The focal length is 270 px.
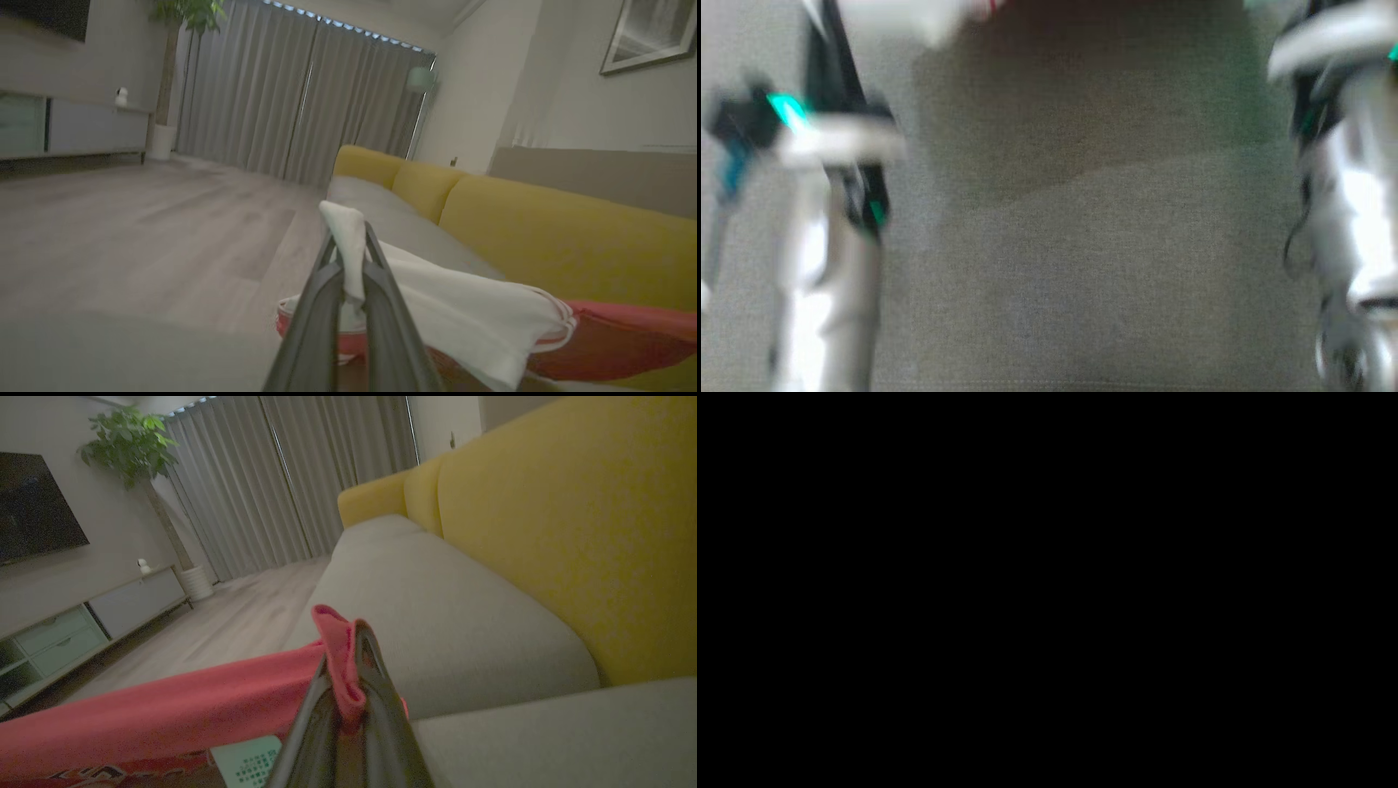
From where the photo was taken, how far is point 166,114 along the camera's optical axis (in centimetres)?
267.4

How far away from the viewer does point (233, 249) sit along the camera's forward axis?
1298 mm

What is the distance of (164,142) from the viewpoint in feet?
8.595

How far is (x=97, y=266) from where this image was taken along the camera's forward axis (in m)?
0.899

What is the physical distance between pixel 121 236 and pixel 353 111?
286.0cm

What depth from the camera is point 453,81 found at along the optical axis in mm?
2616

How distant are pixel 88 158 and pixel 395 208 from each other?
2501mm

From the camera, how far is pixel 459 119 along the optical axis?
2318 millimetres

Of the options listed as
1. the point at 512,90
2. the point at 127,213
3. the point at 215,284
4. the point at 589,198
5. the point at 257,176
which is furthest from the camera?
the point at 257,176

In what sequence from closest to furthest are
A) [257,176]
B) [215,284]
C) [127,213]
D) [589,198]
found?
1. [589,198]
2. [215,284]
3. [127,213]
4. [257,176]

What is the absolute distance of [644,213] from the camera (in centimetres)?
62.3

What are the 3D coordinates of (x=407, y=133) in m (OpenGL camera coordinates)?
(0.781, 1.002, -3.523)

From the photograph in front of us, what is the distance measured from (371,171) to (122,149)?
6.982ft

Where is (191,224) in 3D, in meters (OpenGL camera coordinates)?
(-0.856, -0.090, -1.435)

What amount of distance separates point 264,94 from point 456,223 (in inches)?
114.60

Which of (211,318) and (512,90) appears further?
(512,90)

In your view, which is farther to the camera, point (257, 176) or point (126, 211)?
point (257, 176)

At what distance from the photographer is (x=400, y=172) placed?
257.5 cm

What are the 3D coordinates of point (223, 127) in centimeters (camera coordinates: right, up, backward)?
(-157.2, 102.4, -333.0)

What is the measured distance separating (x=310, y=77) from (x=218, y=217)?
7.735 ft

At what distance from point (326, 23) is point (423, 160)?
2.038 m

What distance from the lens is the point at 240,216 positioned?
1775 mm

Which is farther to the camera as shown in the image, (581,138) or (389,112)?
(389,112)
